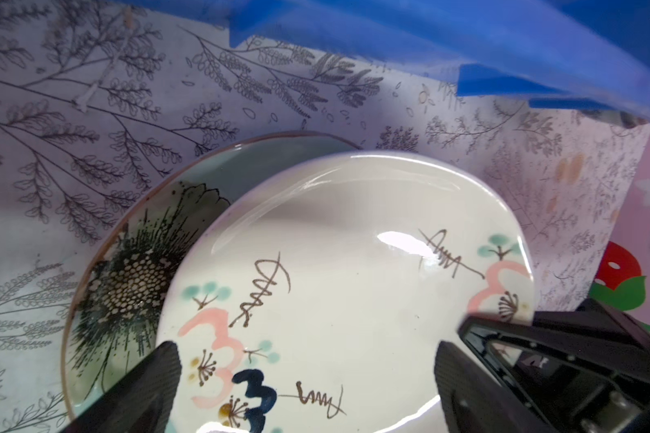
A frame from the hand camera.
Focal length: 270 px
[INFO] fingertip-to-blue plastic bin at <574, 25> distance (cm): 12.1
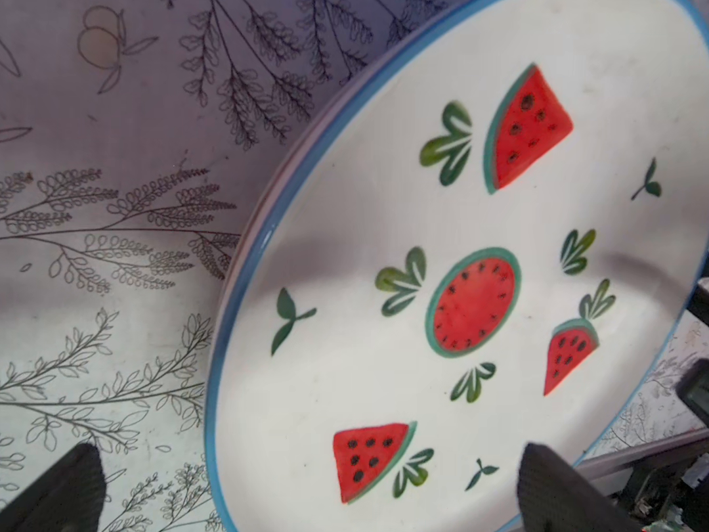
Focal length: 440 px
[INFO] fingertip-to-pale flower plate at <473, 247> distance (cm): 8.2
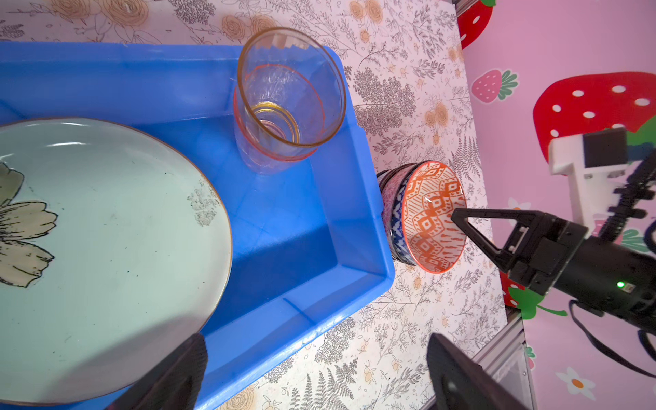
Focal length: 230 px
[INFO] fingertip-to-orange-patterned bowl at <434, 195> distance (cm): 26.6
